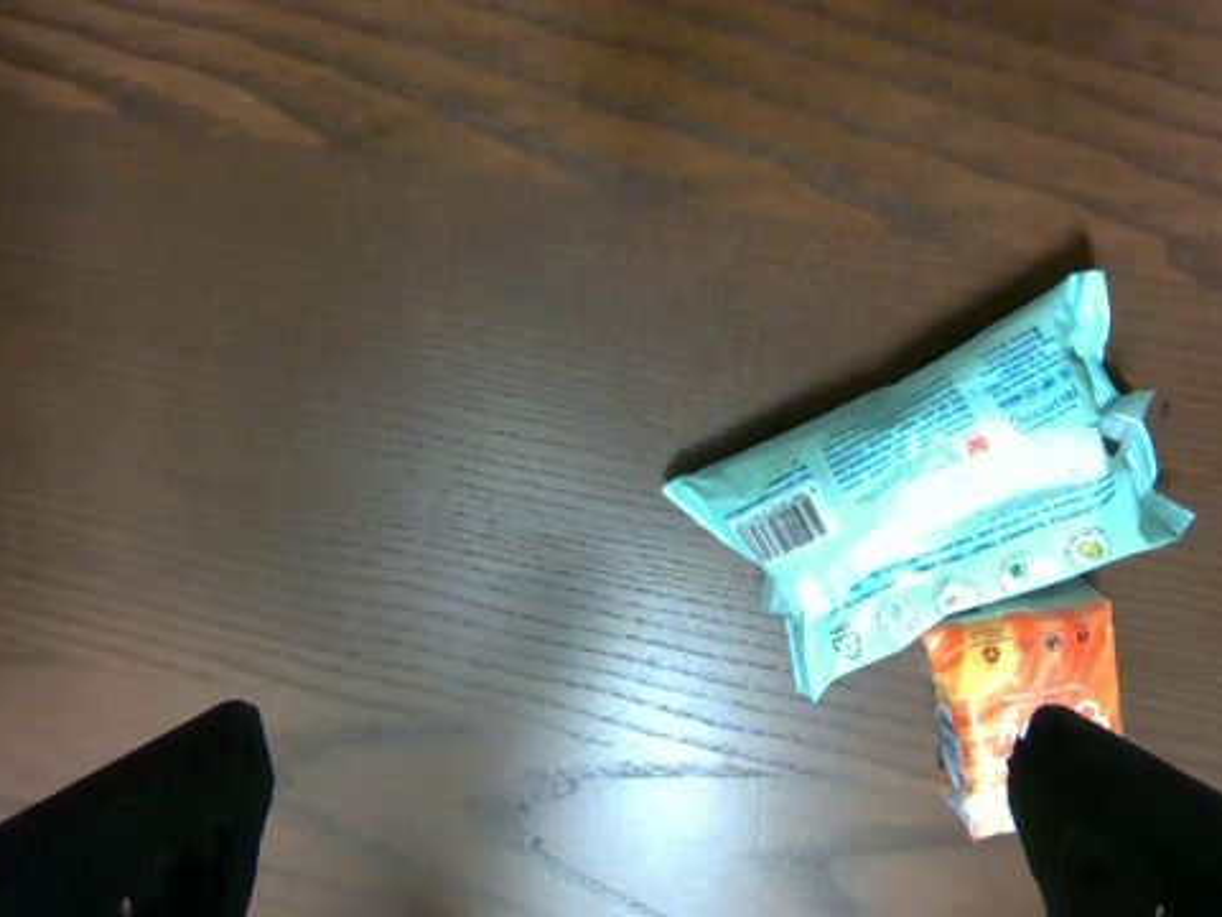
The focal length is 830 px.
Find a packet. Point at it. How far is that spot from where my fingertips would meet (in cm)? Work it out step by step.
Where the fingertips would meet: pixel (623, 752), depth: about 9.5 cm
Packet: pixel (1019, 653), depth: about 23.5 cm
Ahead = object depth - fingertip depth = 23.5 - 9.5 = 14.0 cm
Right of the fingertips: about 11.1 cm
Down from the fingertips: about 2.2 cm
Distance = sqrt(ahead^2 + right^2 + down^2) = sqrt(14.0^2 + 11.1^2 + 2.2^2) = 18.0 cm
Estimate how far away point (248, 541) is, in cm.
27.0
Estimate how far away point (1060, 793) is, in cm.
8.4
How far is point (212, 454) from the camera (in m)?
0.26
